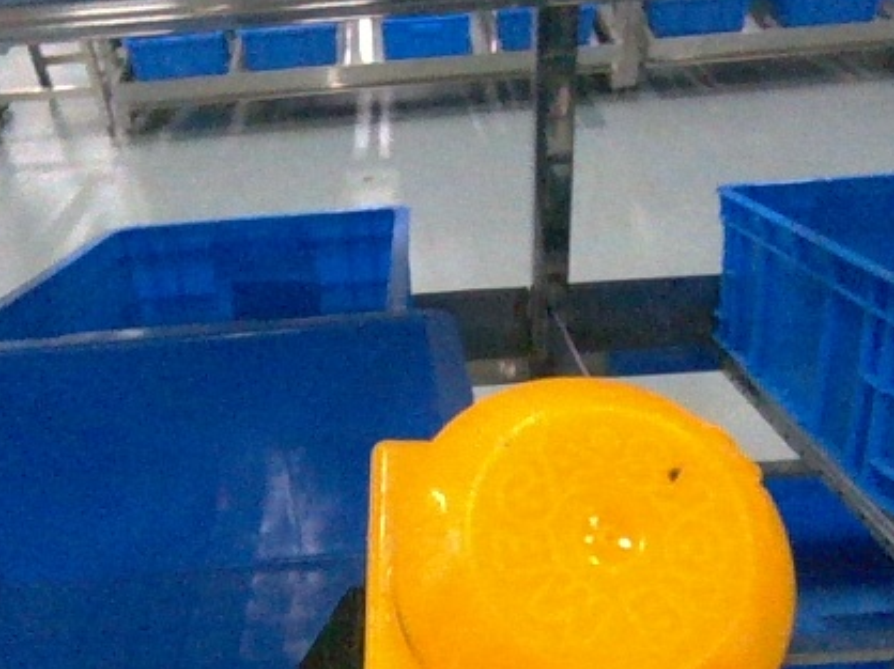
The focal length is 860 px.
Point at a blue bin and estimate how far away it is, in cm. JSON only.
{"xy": [321, 263], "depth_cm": 95.8}
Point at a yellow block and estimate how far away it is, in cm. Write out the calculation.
Pixel: (584, 588)
Opposite edges: (366, 648), (781, 657)
Apparent size = √((781 − 366)² + (657 − 648)²) = 415 px
Real size ≈ 3.2 cm
Distance from the camera = focal length × real size / apparent size = 860 × 3.2 / 415 = 6.6 cm
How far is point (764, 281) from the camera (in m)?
0.817
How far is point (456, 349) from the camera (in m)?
0.482
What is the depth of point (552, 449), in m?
0.065
